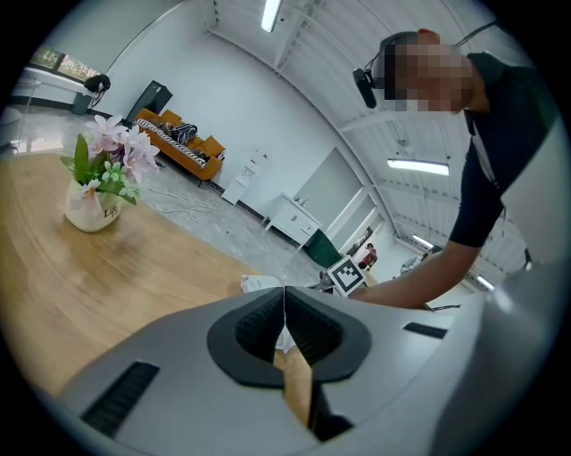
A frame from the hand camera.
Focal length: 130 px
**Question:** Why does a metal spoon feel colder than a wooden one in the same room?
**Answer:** Metal conducts heat away from your hand faster than wood does.

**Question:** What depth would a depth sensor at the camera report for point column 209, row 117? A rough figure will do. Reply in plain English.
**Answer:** 2.0m from the camera.

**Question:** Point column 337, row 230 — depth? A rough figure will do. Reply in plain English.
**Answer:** Its depth is about 3.8m.

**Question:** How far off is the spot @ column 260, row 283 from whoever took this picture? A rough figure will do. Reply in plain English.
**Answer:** 0.3m from the camera.

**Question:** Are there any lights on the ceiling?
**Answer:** Yes, several long bright lights are on the ceiling.

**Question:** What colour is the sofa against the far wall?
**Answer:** Orange-brown.

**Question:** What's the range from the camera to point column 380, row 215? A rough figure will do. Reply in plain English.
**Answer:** Approximately 4.1m.

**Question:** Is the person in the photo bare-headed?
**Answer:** No, the person is wearing something on their head.

